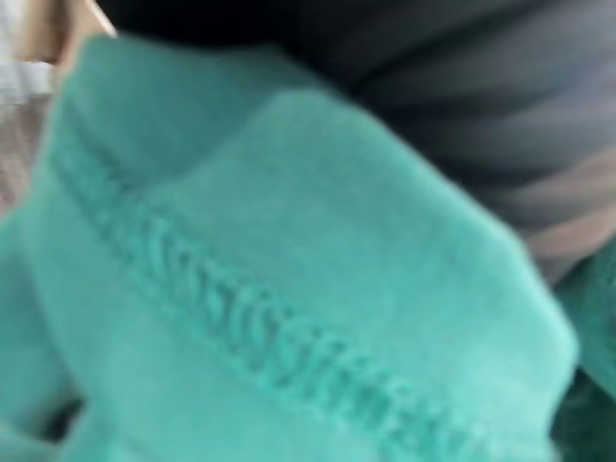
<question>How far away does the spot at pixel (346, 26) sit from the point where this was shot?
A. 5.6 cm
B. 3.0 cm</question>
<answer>A. 5.6 cm</answer>
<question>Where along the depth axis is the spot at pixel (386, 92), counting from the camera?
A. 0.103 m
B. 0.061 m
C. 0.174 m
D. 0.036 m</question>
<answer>B. 0.061 m</answer>
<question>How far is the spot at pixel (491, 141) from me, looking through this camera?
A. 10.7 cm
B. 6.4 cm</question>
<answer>B. 6.4 cm</answer>
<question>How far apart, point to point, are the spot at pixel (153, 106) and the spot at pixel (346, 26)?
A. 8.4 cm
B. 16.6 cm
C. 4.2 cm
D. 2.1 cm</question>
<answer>C. 4.2 cm</answer>
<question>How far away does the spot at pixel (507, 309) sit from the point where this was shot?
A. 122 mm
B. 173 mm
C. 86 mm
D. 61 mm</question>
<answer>D. 61 mm</answer>
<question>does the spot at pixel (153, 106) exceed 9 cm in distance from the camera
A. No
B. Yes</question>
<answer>A. No</answer>
